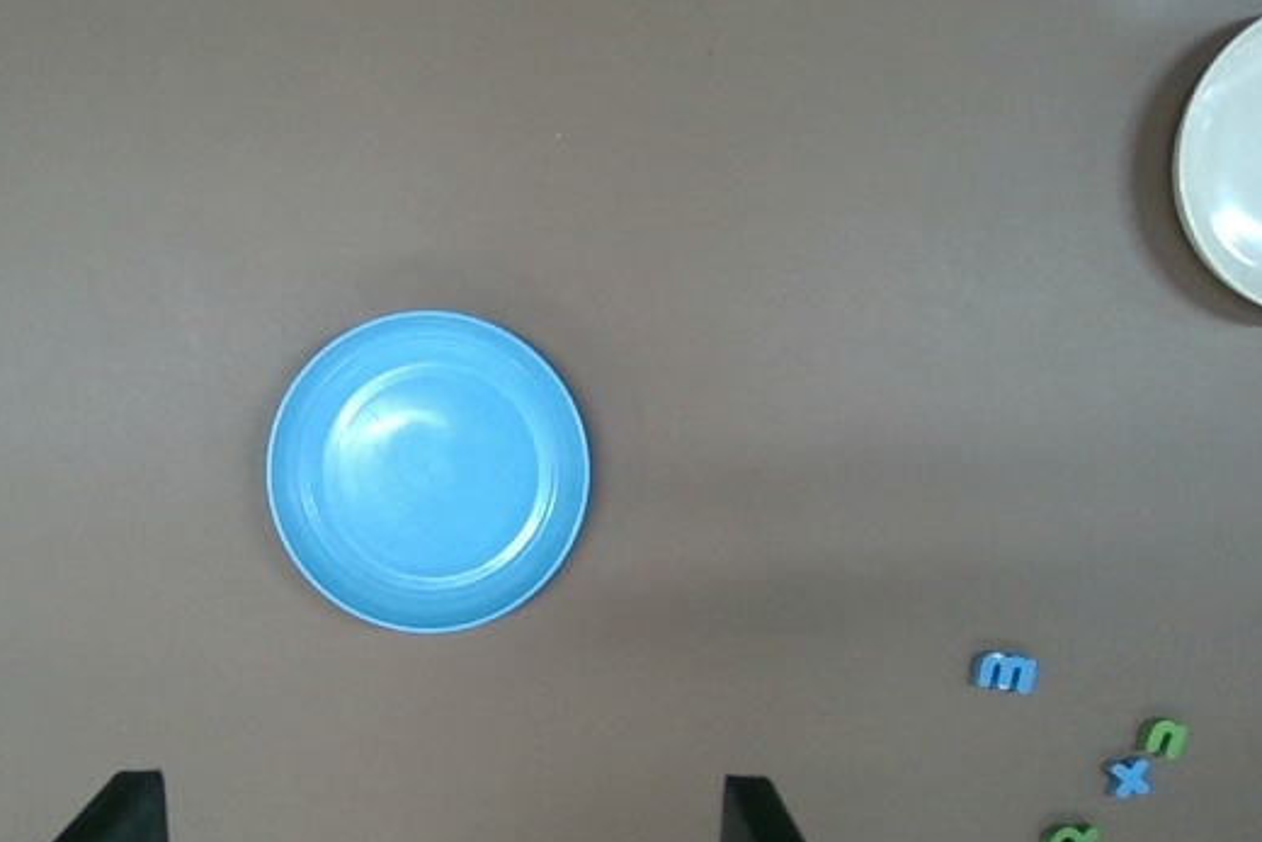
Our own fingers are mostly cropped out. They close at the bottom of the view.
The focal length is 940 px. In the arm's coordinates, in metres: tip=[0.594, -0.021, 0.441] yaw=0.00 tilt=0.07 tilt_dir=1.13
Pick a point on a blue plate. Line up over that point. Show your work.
Blue plate: at (428, 445)
Going straight down, the gripper lands at: (469, 551)
Offset right in the image ≈ -0.025 m
Offset up in the image ≈ 0.069 m
Image right, in the arm's axes = (cos(yaw), sin(yaw)) = (cos(0.00), sin(0.00)) = (1.000, 0.000)
Image up, in the arm's axes = (-sin(yaw), cos(yaw)) = (0.000, 1.000)
Move = offset right × image right + offset up × image up = -0.025 × (1.000, 0.000) + 0.069 × (0.000, 1.000) = (-0.025, 0.069) m
New position = tip + move = (0.594, -0.021) + (-0.025, 0.069) = (0.569, 0.048) m
Distance to move = √((-0.025)² + 0.069²) = 0.073 m
Lined up before the move (within 0.02 m)? 0.073 ≥ 0.02, so no
